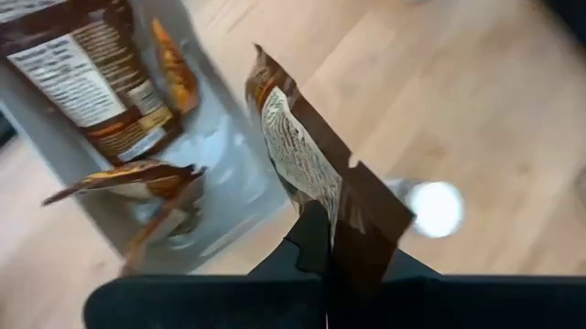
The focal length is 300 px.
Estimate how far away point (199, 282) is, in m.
0.036
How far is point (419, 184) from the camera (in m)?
0.245
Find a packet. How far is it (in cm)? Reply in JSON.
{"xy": [68, 48], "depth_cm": 19.9}
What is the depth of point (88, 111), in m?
0.224
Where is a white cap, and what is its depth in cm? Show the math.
Position in the image: (434, 200)
Edge pixels: (429, 183), (446, 235)
Span in pixels = √((446 − 429)² + (235 − 183)²) = 55 px
Actual span ≈ 4.3 cm
Distance from the camera = focal length × actual span / span in pixels = 300 × 4.3 / 55 = 23.5 cm
